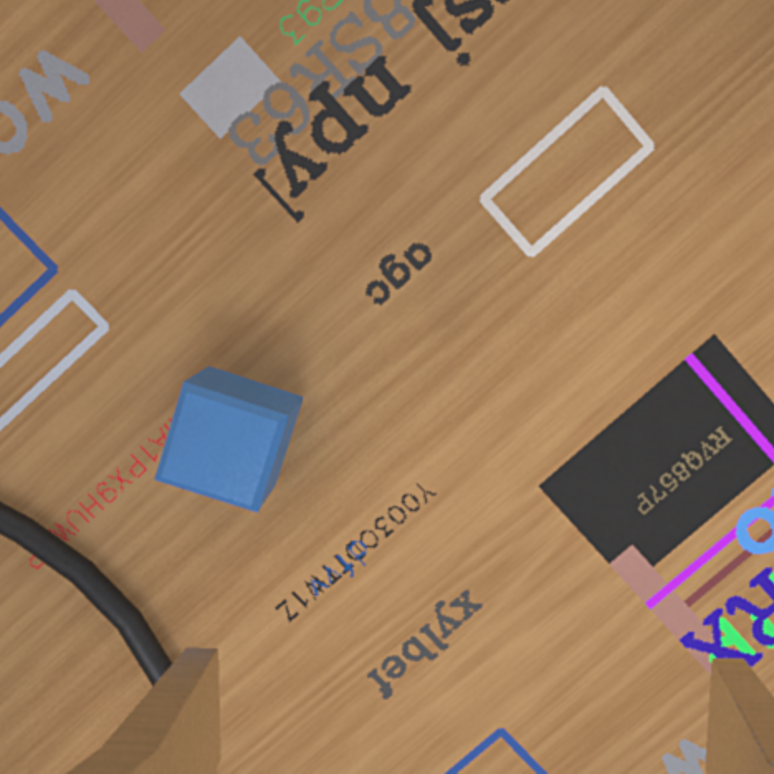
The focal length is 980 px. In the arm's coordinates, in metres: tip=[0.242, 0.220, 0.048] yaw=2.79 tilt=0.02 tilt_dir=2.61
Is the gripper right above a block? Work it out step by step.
Block: pixel (229, 437)
Where the gripper would land: (459, 518)
Error right in the picture ≈ -0.046 m
Error up in the picture ≈ 0.024 m
Picture right, in the arm's axes = (cos(yaw), sin(yaw)) = (cos(2.79), sin(2.79)) = (-0.939, 0.344)
Picture up, in the arm's axes = (-sin(yaw), cos(yaw)) = (-0.344, -0.939)
Move = error right × picture right + error up × picture up = -0.046 × (-0.939, 0.344) + 0.024 × (-0.344, -0.939) = (0.035, -0.038) m
Goal = tip + move = (0.242, 0.220) + (0.035, -0.038) = (0.277, 0.182) m
Distance to move = √(0.035² + (-0.038)²) = 0.052 m
Lined up (within 0.02 m)? 0.052 ≥ 0.02, so no
